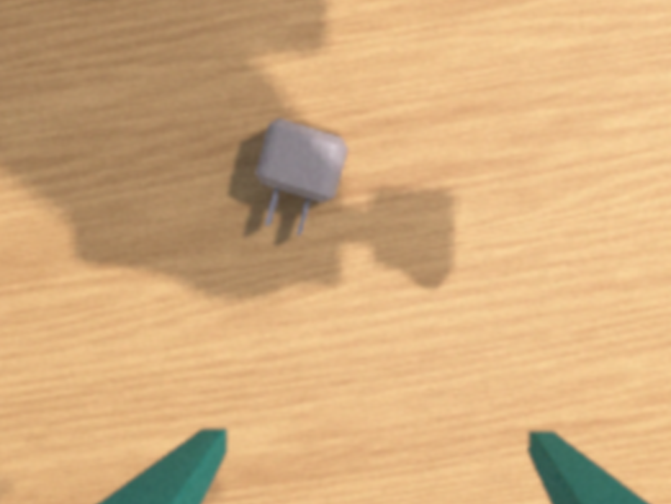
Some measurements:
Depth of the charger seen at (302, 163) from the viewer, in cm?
24.0 cm
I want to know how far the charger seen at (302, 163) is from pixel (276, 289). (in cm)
5.6 cm
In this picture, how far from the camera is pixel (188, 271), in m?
0.266 m
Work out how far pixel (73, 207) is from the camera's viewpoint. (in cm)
26.6 cm
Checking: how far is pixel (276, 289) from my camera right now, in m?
0.265 m
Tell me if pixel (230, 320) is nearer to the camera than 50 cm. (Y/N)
Y
